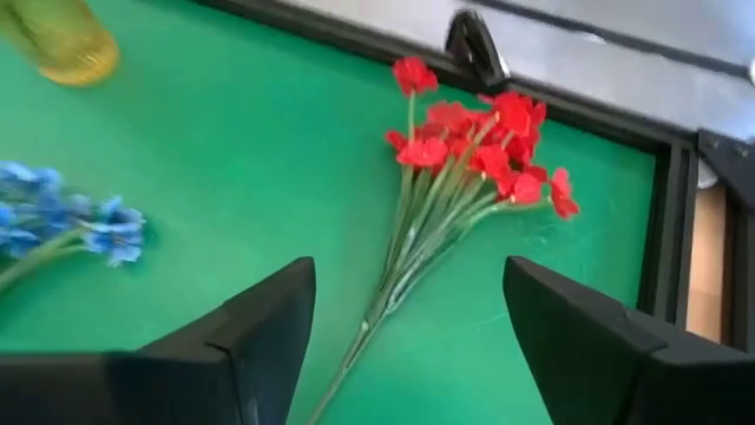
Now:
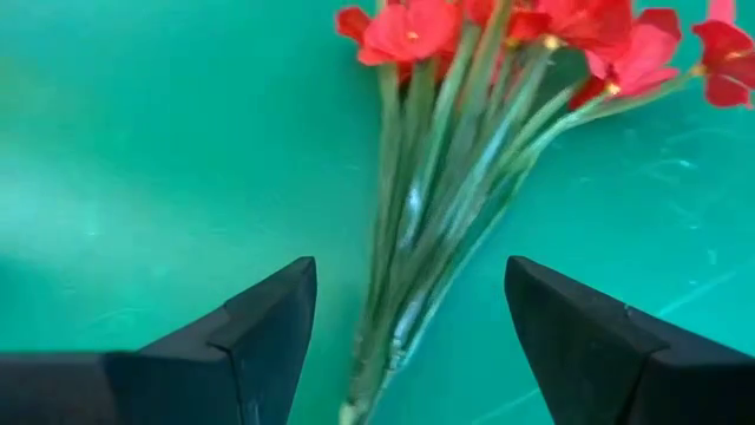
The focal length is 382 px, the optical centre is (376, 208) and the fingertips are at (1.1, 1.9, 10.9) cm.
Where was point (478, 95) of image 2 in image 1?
[450, 188]
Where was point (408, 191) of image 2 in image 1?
[409, 227]
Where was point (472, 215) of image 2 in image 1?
[436, 244]
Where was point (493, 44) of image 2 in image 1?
[461, 167]
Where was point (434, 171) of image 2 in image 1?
[423, 221]
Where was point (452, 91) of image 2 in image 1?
[438, 184]
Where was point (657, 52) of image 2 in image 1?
[534, 186]
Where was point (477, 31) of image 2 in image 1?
[454, 159]
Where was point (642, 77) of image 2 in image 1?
[526, 194]
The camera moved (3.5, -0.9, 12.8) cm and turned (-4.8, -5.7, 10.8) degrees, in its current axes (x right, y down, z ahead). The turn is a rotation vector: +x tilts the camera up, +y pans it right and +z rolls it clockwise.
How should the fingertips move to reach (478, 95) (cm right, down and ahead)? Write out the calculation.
In image 1: (450, 188)
Lens distortion: small
With the camera's turn undone = (450, 188) rotated by (4.8, 5.7, -10.8) degrees = (483, 137)
Disparity in y = 137 - 95 = 42 px
Pixels from centre = 137 - 208 = -71 px
Depth = (focal length * move down - pixels from centre * move ahead) / disparity = (382 * (-0.9) - (-71) * 12.8) / 42 = (-343.8 - (-908.8)) / 42 = 565 / 42 = 13.5 cm
Right of the camera = (x - centre x) * depth / focal length = (478 - 376) * 13.5 / 382 = 3.6 cm
Down from the camera = (y - centre y) * depth / focal length = (95 - 208) * 13.5 / 382 = -4.0 cm
From the fingertips = (right, down, depth) - fingertips = (3.6, -4.0, 13.5) - (1.1, 1.9, 10.9) = (2.5, -5.9, 2.6) cm
Is that point where the fingertips would close? no
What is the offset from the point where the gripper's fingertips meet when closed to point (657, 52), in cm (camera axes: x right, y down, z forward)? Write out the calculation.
In image 1: (534, 186)
Lens distortion: small
With the camera's turn undone = (534, 186) rotated by (4.8, 5.7, -10.8) degrees = (572, 117)
Disparity in x = 572 - 657 = -85 px
Pixels from centre = 572 - 376 = 196 px
Depth = (focal length * move right - pixels from centre * move ahead) / disparity = (382 * 3.5 - 196 * 12.8) / (-85) = (1337 - 2508.8) / (-85) = -1171.8 / (-85) = 13.8 cm
Right of the camera: about 10.3 cm
Down from the camera: about -5.7 cm
From the fingertips = (right, down, depth) - fingertips = (10.3, -5.7, 13.8) - (1.1, 1.9, 10.9) = (9.2, -7.6, 2.9) cm
Is that point where the fingertips would close? no
